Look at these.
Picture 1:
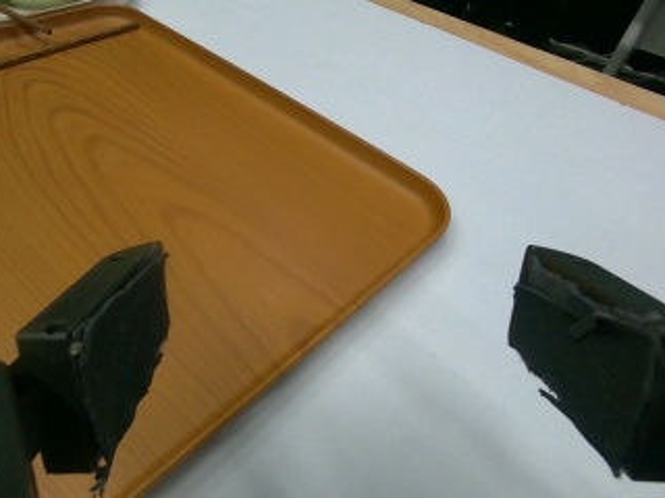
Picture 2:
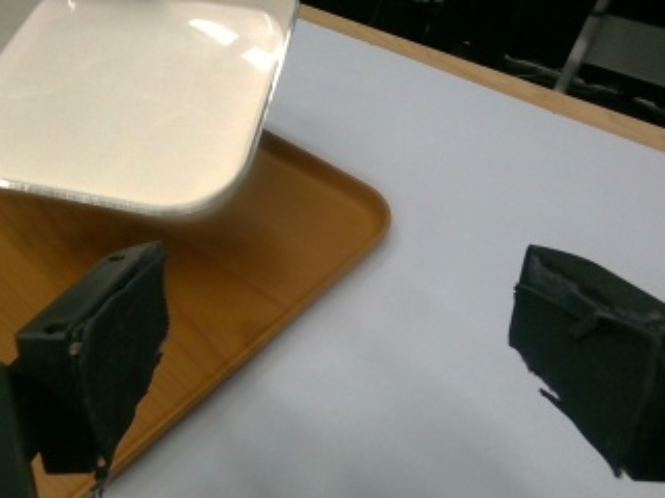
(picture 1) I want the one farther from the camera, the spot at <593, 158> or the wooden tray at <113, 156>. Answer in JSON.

{"estimate": "spot at <593, 158>"}

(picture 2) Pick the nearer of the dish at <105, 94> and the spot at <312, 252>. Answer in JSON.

{"estimate": "dish at <105, 94>"}

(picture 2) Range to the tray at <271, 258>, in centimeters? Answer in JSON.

{"estimate_cm": 24.8}

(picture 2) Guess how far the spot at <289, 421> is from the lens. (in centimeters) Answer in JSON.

{"estimate_cm": 18.7}

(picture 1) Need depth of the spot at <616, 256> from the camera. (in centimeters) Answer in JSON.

{"estimate_cm": 26.6}

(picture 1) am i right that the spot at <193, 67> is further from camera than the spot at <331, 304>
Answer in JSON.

{"estimate": true}

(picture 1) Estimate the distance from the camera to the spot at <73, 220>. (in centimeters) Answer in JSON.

{"estimate_cm": 22.9}

